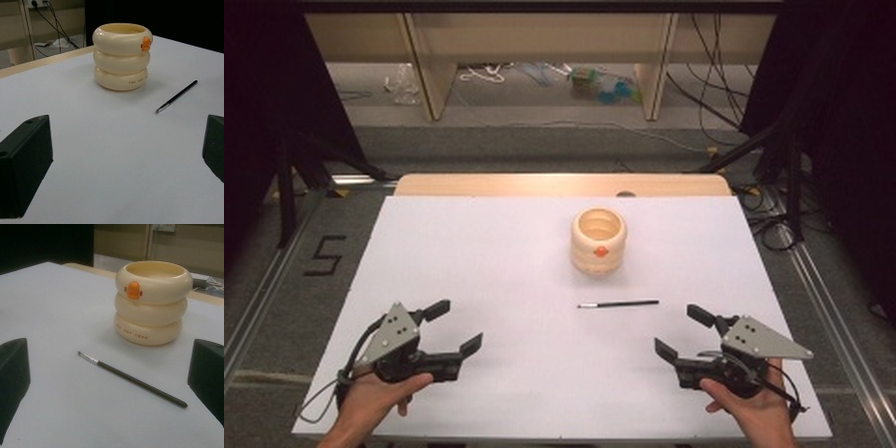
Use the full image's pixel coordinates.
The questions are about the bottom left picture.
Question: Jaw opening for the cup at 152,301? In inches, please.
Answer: 4 in

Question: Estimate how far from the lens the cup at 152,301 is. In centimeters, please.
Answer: 27 cm

